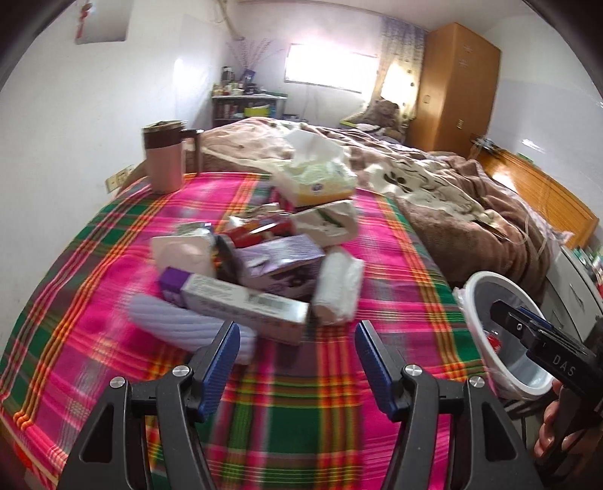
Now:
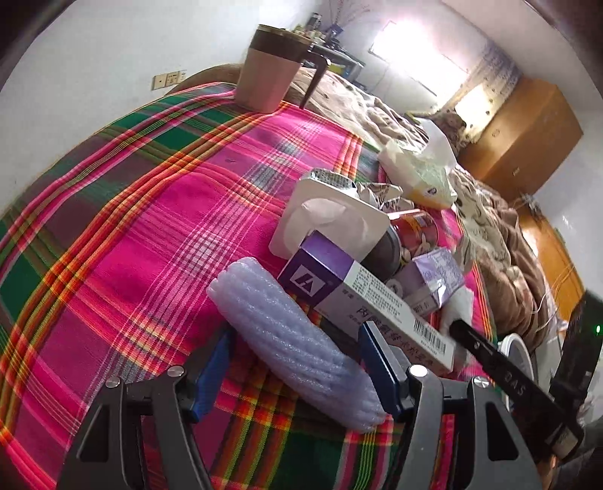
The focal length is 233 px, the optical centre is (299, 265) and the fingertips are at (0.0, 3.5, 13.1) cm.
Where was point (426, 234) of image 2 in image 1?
[273, 230]
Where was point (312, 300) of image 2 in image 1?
[182, 307]
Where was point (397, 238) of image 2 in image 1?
[231, 244]
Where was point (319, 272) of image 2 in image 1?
[172, 288]
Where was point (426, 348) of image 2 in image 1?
[261, 312]
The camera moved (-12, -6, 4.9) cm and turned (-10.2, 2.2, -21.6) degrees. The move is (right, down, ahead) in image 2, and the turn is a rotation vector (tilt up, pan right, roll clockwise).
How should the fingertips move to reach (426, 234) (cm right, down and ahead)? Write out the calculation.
Match in image 1: (273, 230)
Lens distortion: too large to triangulate
Depth by eye ≈ 17.2 cm
Right of the camera ≈ 10.6 cm
Down from the camera ≈ -2.6 cm
From the fingertips = (right, down, depth) - fingertips = (10.6, -2.6, 17.2) - (0.0, 3.5, 13.1) = (10.6, -6.1, 4.1) cm
Between the fingers? no
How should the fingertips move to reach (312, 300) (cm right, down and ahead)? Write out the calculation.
Match in image 1: (182, 307)
Lens distortion: too large to triangulate
Depth by eye ≈ 13.8 cm
Right of the camera = (x - centre x) × depth / focal length = (312 - 299) × 13.8 / 233 = 0.8 cm
Down from the camera = (y - centre y) × depth / focal length = (300 - 265) × 13.8 / 233 = 2.1 cm
From the fingertips = (right, down, depth) - fingertips = (0.8, 2.1, 13.8) - (0.0, 3.5, 13.1) = (0.8, -1.4, 0.7) cm
Between the fingers? maybe
